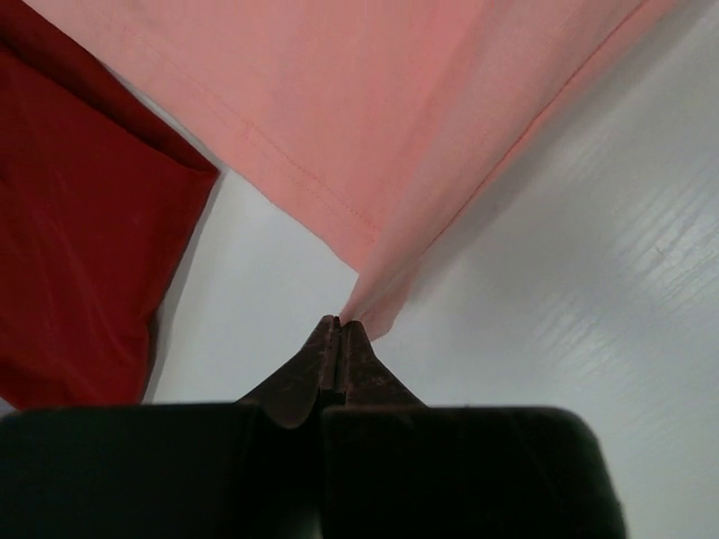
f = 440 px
Distance from camera: which is greater, point (10, 392) or point (239, 103)?
=> Point (10, 392) is farther.
Distance from camera: which is greater, point (180, 217) or point (612, 58)?
=> Point (180, 217) is farther.
Distance from camera: which is greater, point (412, 247) or point (48, 274)?
=> Point (48, 274) is farther.
Estimate how far from the lens point (388, 228) is.
=> Approximately 19.0cm.
Any idea how far point (388, 228) is from point (48, 274)?
=> About 24.0cm, straight-line.
Please determine how far apart point (180, 217) and point (412, 247) are.
=> That's roughly 12.5cm.
